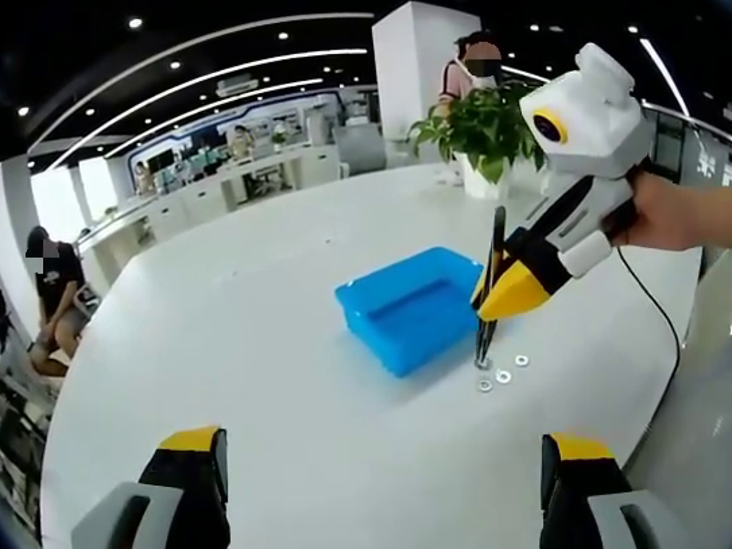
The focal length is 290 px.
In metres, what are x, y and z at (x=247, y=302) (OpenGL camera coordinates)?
(-0.194, -0.043, -0.435)

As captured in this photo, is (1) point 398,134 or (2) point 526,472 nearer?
(2) point 526,472

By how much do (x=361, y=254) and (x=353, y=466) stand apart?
37.4cm

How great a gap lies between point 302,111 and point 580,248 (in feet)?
19.414

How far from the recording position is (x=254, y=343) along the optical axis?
351 millimetres

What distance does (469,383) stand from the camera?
0.253m

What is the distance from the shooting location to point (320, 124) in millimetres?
2803

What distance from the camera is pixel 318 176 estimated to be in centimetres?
258.0

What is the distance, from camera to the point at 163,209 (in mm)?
1989

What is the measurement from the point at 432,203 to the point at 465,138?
7.76 inches

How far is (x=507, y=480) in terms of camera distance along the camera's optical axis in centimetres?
16.1

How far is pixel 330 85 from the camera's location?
480.5cm

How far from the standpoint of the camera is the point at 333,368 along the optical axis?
11.72 inches

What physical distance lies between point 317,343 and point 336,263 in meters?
0.193

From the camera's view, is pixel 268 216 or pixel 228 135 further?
pixel 228 135

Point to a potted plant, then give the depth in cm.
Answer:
(484, 128), 54.3 cm

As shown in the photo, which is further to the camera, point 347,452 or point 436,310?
point 436,310

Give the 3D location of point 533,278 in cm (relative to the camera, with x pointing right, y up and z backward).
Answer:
(10.0, -0.1, -15.1)
